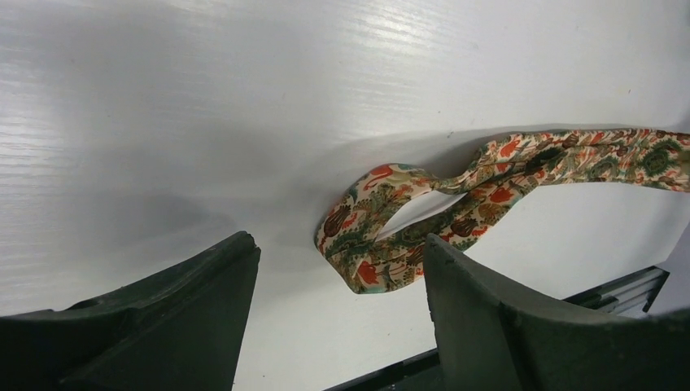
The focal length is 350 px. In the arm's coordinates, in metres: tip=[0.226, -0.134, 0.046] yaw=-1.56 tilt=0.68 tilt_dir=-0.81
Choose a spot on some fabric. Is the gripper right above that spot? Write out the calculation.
Fabric: pixel (635, 156)
Spot straight below the gripper: (301, 202)
Error right in the image ~ 0.355 m
Error up in the image ~ -0.033 m, after correcting for the viewing angle (in raw pixels, the point is above the landing spot)
Image right, in the arm's axes = (cos(yaw), sin(yaw)) = (cos(-1.56), sin(-1.56)) = (0.011, -1.000)
Image up, in the arm's axes = (-sin(yaw), cos(yaw)) = (1.000, 0.011)
Move = error right * image right + error up * image up = 0.355 * (0.011, -1.000) + (-0.033) * (1.000, 0.011) = (-0.029, -0.355) m
Target = tip + move = (0.226, -0.134) + (-0.029, -0.355) = (0.197, -0.489) m
Distance to move = sqrt((-0.029)**2 + (-0.355)**2) = 0.356 m
Lined up (within 0.02 m)? 0.356 >= 0.02, so no
